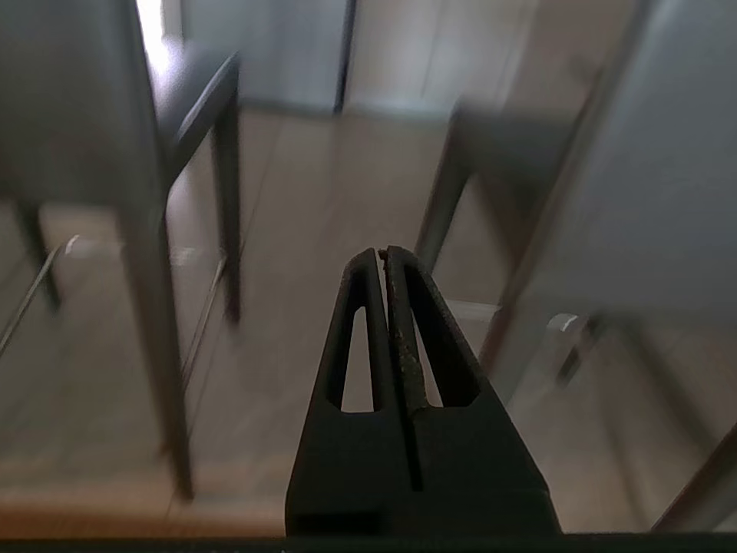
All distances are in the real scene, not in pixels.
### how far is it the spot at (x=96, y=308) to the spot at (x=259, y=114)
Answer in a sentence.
The direct distance between the spot at (x=96, y=308) and the spot at (x=259, y=114) works out to 126.4cm.

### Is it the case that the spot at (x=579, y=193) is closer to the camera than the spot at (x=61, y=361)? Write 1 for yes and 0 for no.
1

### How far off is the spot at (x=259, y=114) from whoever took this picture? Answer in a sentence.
The camera is separated from the spot at (x=259, y=114) by 208.5cm.

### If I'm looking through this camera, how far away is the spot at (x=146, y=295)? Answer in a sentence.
From the lens, the spot at (x=146, y=295) is about 52.5cm away.

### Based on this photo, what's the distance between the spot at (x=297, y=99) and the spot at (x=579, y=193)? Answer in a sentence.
Going straight from the spot at (x=297, y=99) to the spot at (x=579, y=193) covers 194.2cm.

